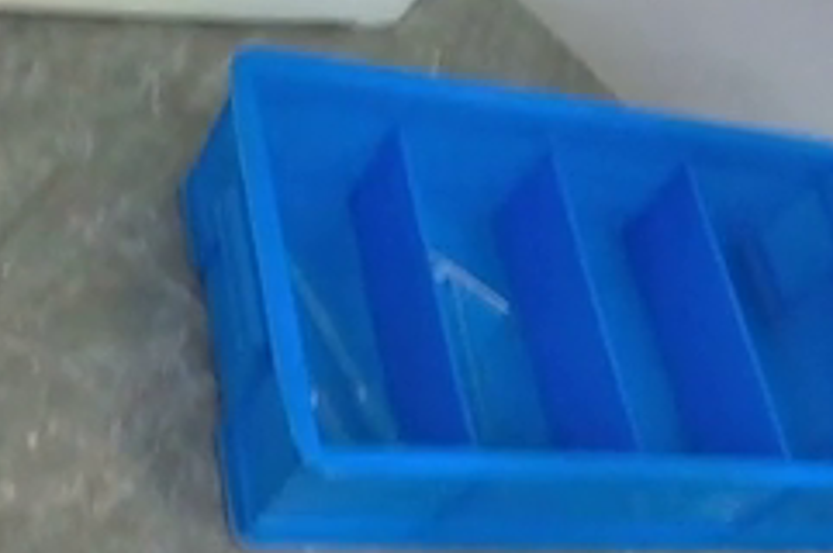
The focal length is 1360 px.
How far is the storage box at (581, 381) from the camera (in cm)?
63.7
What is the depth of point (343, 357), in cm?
61.6
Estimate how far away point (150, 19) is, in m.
0.68
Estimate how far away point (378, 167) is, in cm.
63.3
